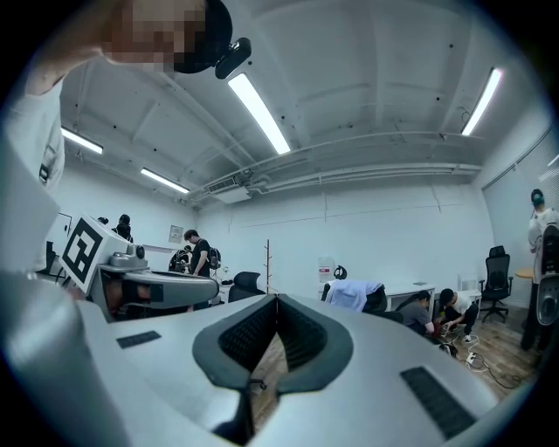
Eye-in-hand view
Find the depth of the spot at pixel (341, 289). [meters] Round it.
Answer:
0.47
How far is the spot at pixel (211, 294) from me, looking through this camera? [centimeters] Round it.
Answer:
15
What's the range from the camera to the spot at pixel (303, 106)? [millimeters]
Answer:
1746
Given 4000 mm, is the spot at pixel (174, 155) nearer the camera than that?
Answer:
Yes.
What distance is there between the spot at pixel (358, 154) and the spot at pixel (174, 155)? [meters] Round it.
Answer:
4.06
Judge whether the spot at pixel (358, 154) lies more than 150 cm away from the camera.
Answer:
Yes.
